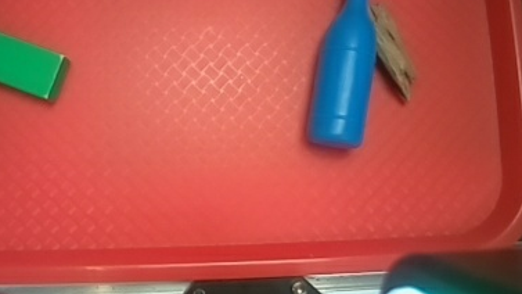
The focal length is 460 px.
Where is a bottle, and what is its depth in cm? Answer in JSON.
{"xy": [345, 70], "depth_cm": 26.5}
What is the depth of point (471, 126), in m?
0.295
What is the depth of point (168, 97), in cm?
29.1
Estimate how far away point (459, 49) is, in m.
0.298
